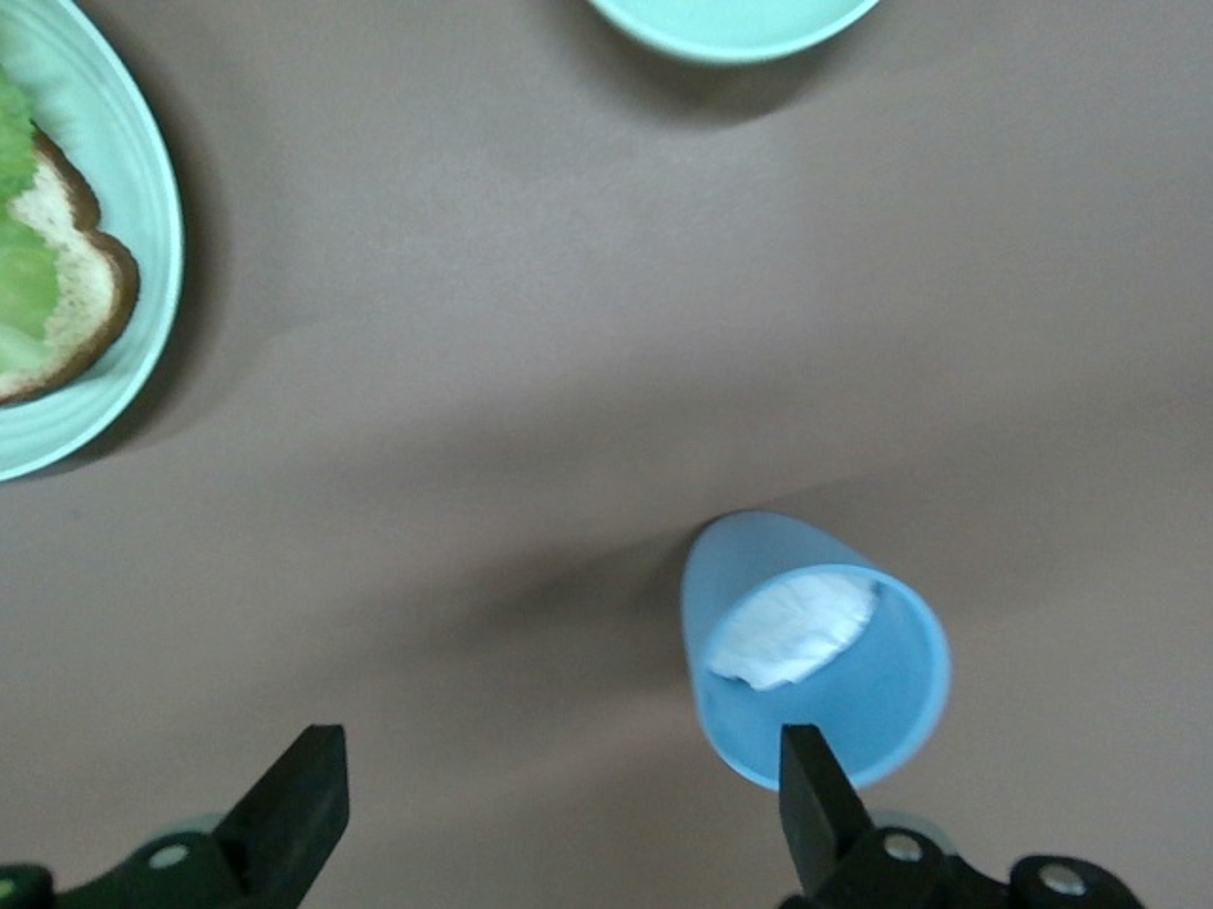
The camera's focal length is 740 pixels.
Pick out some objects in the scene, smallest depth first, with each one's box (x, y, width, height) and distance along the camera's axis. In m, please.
green lettuce: [0, 68, 59, 303], 0.248 m
blue plastic cup: [682, 511, 268, 279], 0.260 m
light green plate: [0, 0, 184, 481], 0.266 m
bread slice: [0, 131, 140, 274], 0.270 m
crumpled white paper: [707, 574, 169, 117], 0.284 m

